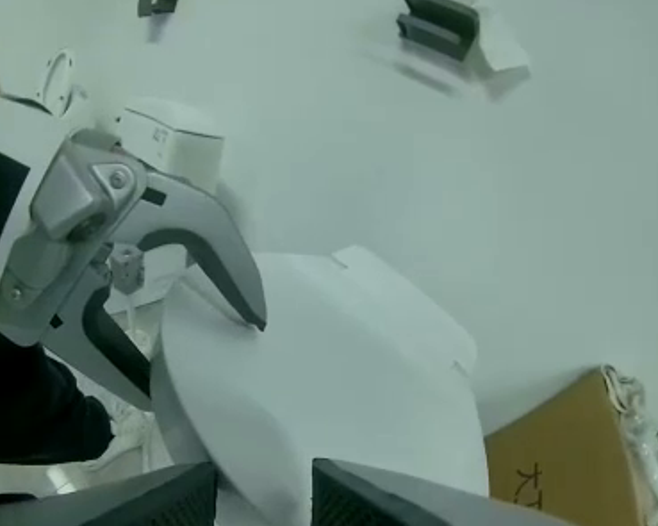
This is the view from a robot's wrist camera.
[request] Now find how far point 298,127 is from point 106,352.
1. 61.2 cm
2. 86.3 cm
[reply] 2.
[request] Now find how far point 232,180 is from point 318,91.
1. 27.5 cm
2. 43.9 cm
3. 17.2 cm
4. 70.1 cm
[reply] 2.
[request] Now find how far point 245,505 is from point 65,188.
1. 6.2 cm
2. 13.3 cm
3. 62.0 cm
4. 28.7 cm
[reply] 2.
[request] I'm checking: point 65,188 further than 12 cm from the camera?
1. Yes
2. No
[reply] 2.
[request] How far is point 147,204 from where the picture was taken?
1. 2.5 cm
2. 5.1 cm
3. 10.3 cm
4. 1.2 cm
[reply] 3.
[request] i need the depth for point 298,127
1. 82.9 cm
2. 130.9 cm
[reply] 1.
